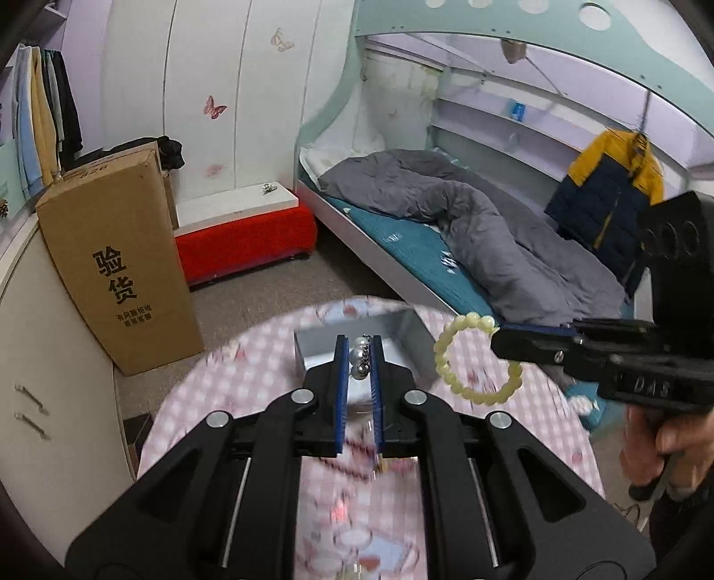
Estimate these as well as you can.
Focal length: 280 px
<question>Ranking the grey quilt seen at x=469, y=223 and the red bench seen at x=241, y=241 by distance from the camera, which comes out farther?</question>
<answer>The red bench.</answer>
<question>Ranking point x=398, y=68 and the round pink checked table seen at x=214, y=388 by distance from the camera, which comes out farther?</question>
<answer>Point x=398, y=68.</answer>
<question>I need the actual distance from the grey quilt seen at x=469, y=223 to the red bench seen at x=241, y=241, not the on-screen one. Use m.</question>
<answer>Looks like 1.056 m.</answer>
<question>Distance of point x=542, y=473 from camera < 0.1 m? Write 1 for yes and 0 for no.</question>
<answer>1</answer>
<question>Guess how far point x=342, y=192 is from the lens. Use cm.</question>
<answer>It's 134.9 cm away.</answer>
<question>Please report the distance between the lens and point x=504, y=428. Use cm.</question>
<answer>Depth: 6.1 cm.</answer>
